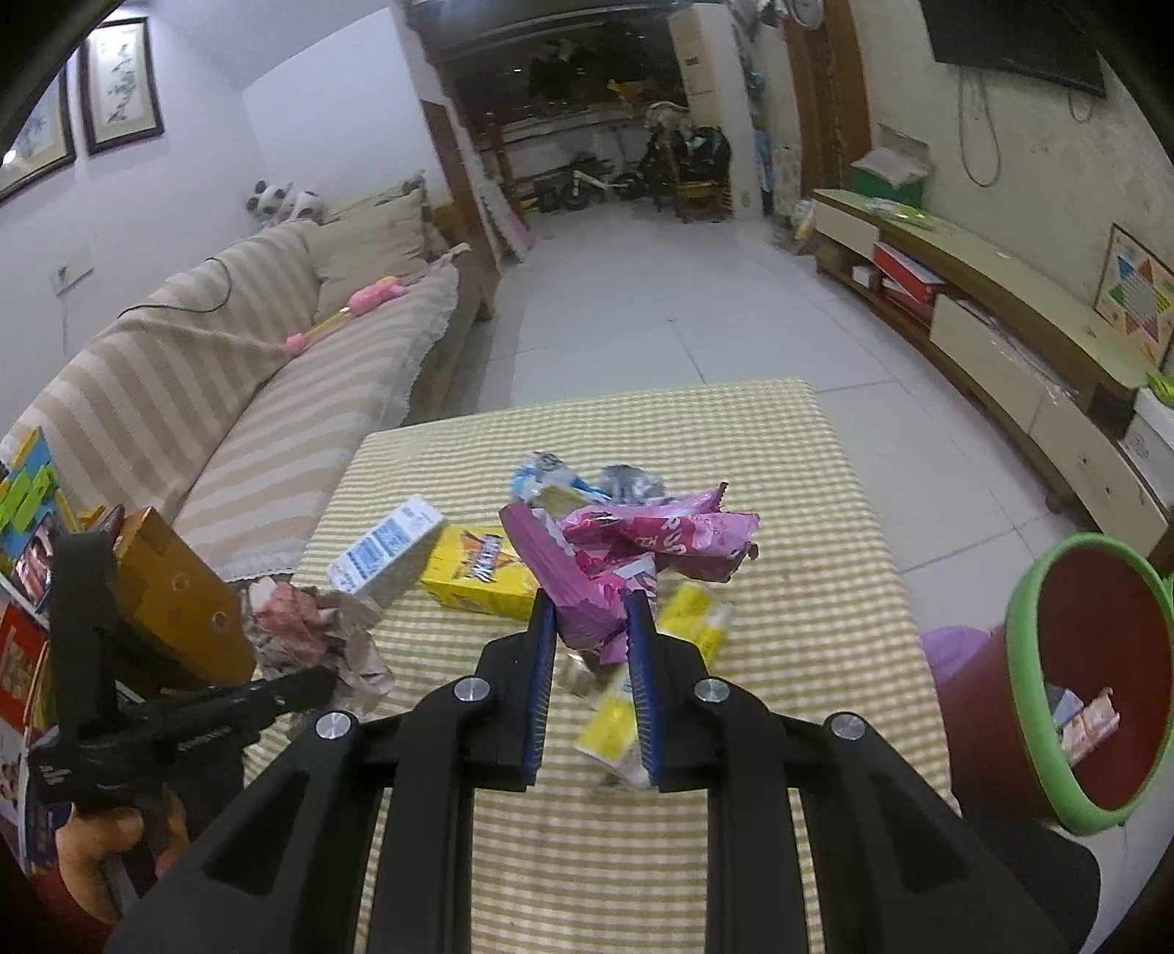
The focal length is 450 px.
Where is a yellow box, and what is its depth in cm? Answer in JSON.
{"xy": [475, 571], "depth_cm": 30.9}
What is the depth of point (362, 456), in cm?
51.3
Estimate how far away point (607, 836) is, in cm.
19.8
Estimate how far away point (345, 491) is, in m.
0.47
